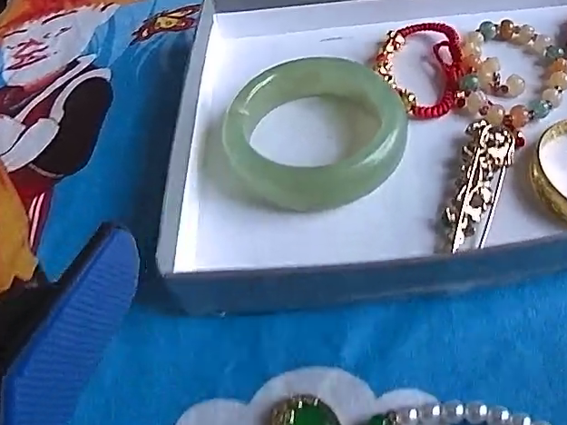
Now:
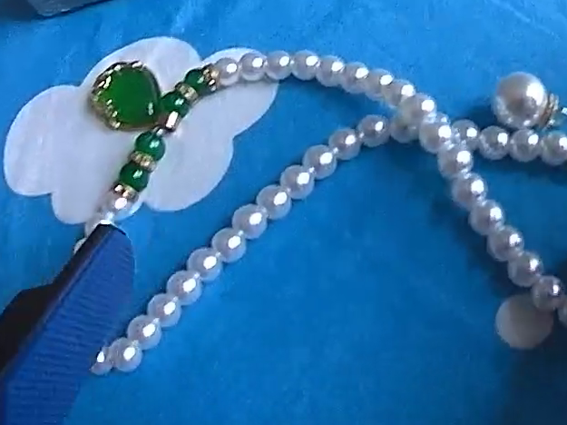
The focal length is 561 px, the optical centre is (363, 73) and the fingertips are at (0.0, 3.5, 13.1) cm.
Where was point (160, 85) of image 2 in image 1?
[341, 423]
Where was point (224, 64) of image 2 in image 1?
[406, 411]
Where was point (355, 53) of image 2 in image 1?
[513, 398]
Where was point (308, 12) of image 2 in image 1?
[471, 356]
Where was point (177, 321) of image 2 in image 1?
out of view
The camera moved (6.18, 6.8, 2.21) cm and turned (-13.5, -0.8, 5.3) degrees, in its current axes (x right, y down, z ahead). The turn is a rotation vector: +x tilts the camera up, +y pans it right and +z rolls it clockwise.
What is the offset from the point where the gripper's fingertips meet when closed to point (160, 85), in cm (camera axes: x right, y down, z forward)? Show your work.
In image 1: (341, 423)
Lens distortion: noticeable, but triangulation still works here
Corrected for the turn = (341, 423) rotated by (13.5, 0.8, -5.3) degrees = (374, 261)
Parallax in x = 374 − 160 = 214 px
Pixels from centre = 374 − 363 = 11 px
Depth = (focal length × move right − pixels from centre × move ahead) ÷ parallax = (561 × 6.18 − 11 × 2.21) ÷ 214 = (3466.98 − 24.31) ÷ 214 = 3442.67 ÷ 214 = 16.1 cm
Right of the camera ≈ -6.1 cm
Down from the camera ≈ 0.4 cm
From the fingertips = (right, down, depth) − fingertips = (-6.1, 0.4, 16.1) − (0.0, 3.5, 13.1) = (-6.1, -3.1, 3.0) cm
Between the fingers? no
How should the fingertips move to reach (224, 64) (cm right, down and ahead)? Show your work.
In image 1: (406, 411)
Lens distortion: noticeable, but triangulation still works here
Corrected for the turn = (406, 411) rotated by (13.5, 0.8, -5.3) degrees = (431, 246)
Parallax in x = 431 − 224 = 207 px
Pixels from centre = 431 − 363 = 68 px
Depth = (focal length × move right − pixels from centre × move ahead) ÷ parallax = (561 × 6.18 − 68 × 2.21) ÷ 207 = (3466.98 − 150.28) ÷ 207 = 3316.7 ÷ 207 = 16.0 cm
Right of the camera = (x − centre x) × depth ÷ focal length = (224 − 363) × 16.0 ÷ 561 = -4.0 cm
Down from the camera = (y − centre y) × depth ÷ focal length = (64 − 73) × 16.0 ÷ 561 = -0.3 cm
From the fingertips = (right, down, depth) − fingertips = (-4.0, -0.3, 16.0) − (0.0, 3.5, 13.1) = (-4.0, -3.8, 2.9) cm
Between the fingers? no
